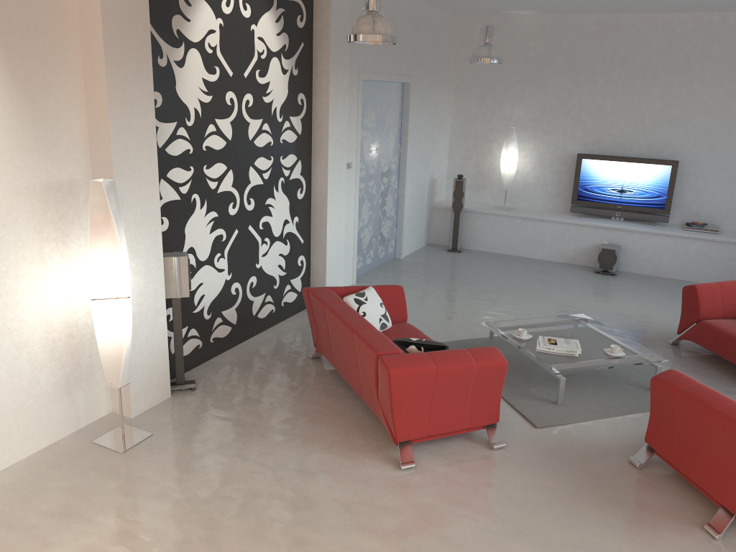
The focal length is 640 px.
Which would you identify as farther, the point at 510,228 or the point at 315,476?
the point at 510,228

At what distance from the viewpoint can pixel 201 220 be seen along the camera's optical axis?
5295 mm

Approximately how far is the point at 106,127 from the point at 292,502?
2.62 metres

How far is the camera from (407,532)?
3.56m

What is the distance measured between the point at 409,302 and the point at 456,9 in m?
4.53

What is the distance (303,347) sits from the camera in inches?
238

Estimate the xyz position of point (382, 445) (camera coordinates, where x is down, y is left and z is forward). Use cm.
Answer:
(118, -10, 442)

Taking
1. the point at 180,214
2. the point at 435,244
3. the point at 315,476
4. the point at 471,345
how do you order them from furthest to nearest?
the point at 435,244, the point at 471,345, the point at 180,214, the point at 315,476

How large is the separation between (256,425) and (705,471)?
2946mm

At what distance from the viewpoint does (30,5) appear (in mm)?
3681

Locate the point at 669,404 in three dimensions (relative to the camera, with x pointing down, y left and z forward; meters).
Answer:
(0.82, -1.92, 4.05)

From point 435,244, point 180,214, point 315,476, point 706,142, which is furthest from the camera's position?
point 435,244

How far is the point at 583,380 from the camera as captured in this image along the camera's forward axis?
18.2ft

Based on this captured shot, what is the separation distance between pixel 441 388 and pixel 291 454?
110 cm

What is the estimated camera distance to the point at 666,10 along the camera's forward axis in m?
8.39

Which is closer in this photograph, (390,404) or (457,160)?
(390,404)

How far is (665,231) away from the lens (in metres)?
8.69

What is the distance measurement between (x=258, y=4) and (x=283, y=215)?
195cm

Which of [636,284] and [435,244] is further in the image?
[435,244]

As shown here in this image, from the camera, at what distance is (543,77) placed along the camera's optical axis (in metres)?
9.53

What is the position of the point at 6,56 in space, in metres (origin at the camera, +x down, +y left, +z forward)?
(-1.24, 2.04, 3.60)

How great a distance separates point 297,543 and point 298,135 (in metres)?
4.12

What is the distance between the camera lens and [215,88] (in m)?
5.19
